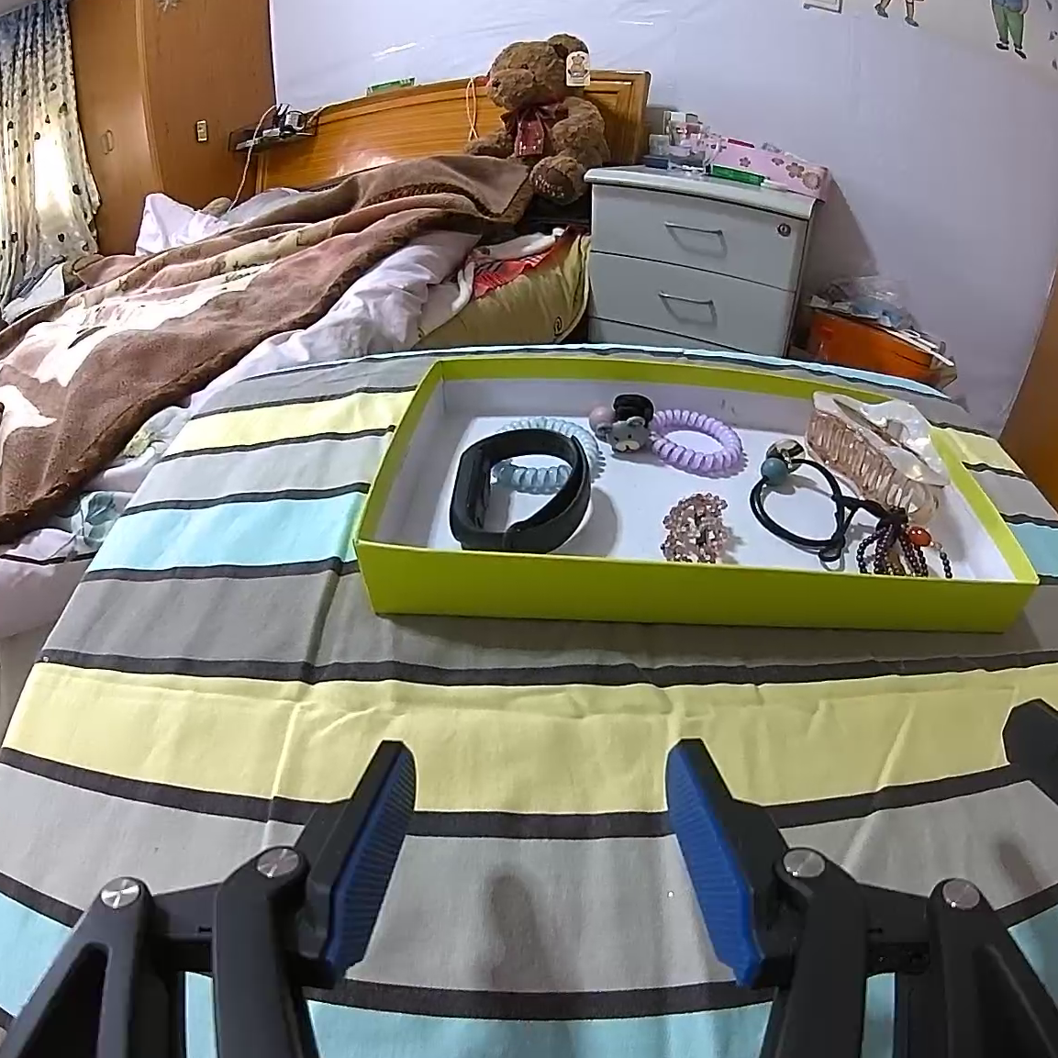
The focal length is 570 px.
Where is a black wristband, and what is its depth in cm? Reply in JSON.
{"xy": [553, 524], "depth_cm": 20.2}
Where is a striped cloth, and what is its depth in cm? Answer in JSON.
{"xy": [538, 1004], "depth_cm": 11.6}
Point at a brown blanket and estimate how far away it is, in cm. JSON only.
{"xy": [79, 374], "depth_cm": 49.8}
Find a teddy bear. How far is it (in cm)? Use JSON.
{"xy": [553, 130], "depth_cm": 80.7}
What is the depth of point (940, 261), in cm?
87.5
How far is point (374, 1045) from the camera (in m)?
0.106
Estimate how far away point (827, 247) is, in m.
1.000
